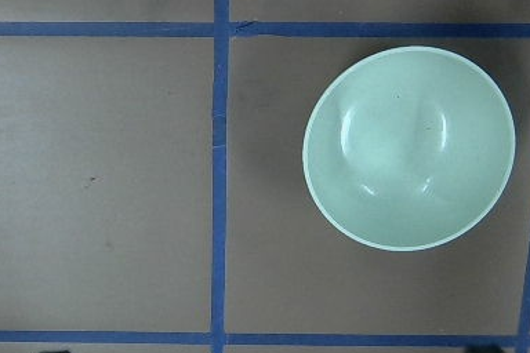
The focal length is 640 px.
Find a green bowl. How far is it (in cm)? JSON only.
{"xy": [409, 144], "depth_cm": 45.7}
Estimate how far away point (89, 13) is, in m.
0.444
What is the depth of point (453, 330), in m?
0.494
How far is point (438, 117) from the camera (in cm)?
45.0
